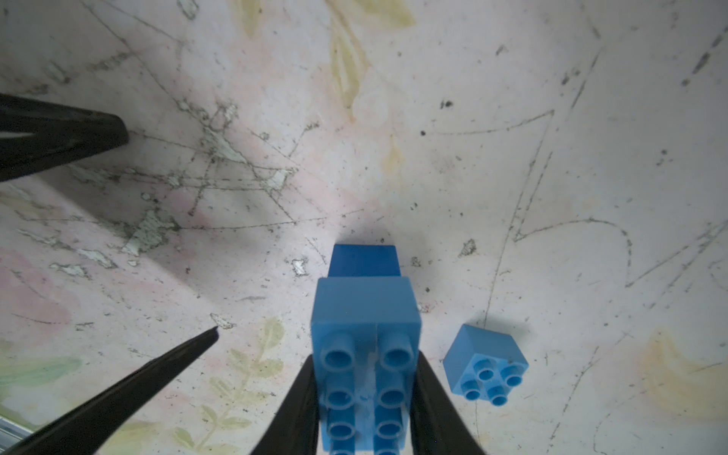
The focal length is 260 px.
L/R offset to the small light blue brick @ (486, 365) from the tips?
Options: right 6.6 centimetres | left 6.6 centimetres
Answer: right 6.6 centimetres
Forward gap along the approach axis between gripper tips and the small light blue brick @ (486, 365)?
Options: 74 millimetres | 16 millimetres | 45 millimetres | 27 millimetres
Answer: 27 millimetres
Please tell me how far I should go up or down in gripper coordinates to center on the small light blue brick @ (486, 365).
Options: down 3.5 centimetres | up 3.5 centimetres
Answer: down 3.5 centimetres
